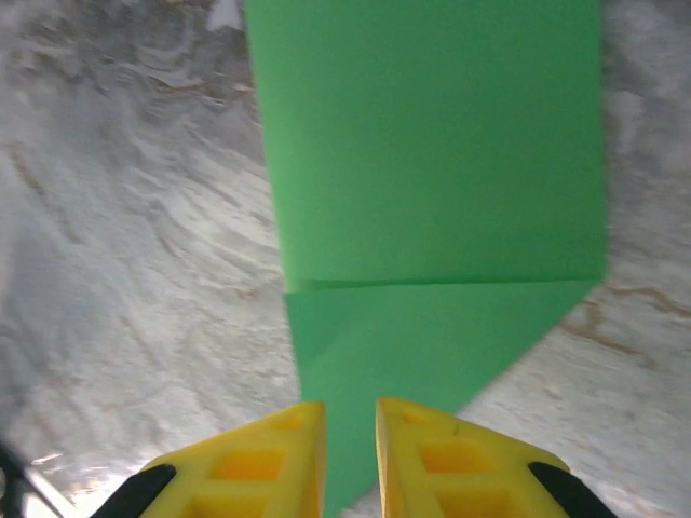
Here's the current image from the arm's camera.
[INFO] lens-to-paper @ (432,162) distance: 13 centimeters
[INFO] nearer item, point (144,482) vs point (140,118): point (144,482)
[INFO] point (35,454) distance from viewpoint: 30 centimeters
[INFO] point (536,89) depth: 12 centimeters
[INFO] 3D dist point (140,118) to the paper @ (432,162): 17 centimeters
[INFO] depth order point (243,357) vs point (644,228) - farther: point (243,357)
[INFO] estimated depth of point (620,209): 11 centimeters
